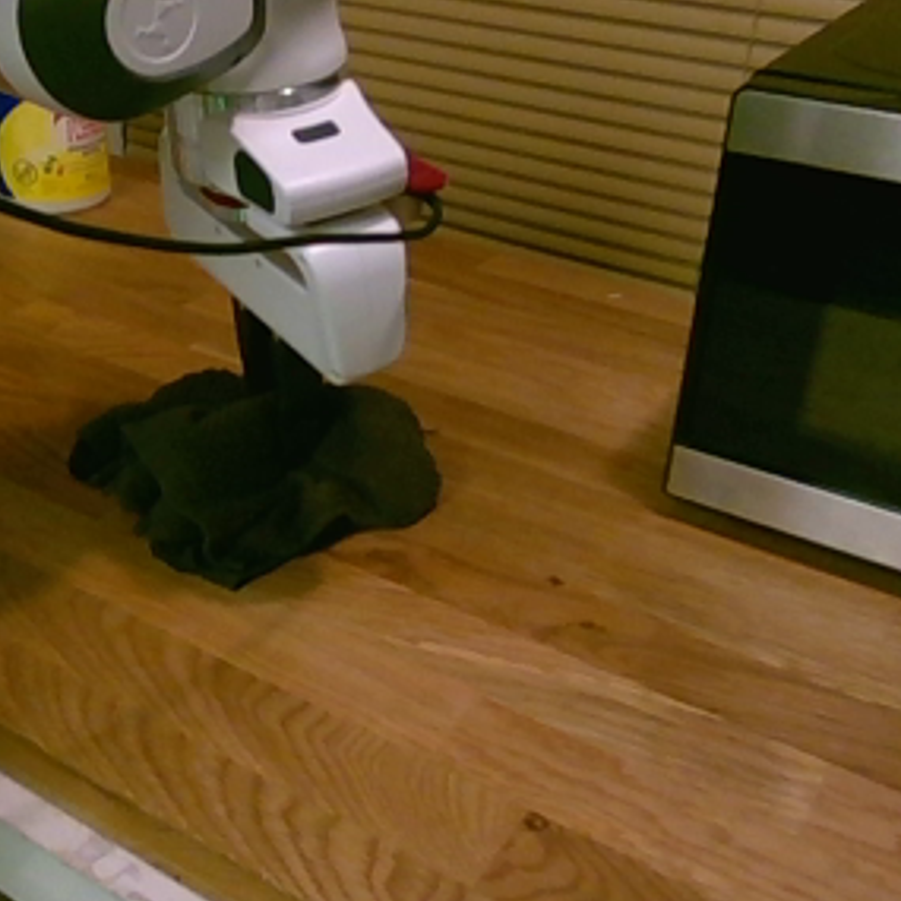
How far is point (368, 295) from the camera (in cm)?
54.7
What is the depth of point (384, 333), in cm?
55.8
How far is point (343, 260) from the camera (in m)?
0.54
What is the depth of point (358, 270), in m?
0.54
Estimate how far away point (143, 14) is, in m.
0.46
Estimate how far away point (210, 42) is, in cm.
48.6
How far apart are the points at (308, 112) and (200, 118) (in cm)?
4.8
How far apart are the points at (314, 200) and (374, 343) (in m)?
0.07
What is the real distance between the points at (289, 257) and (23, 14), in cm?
17.0
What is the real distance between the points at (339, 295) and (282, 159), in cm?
6.2
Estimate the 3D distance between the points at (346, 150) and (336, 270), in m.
0.05
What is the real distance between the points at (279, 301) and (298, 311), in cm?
2.0
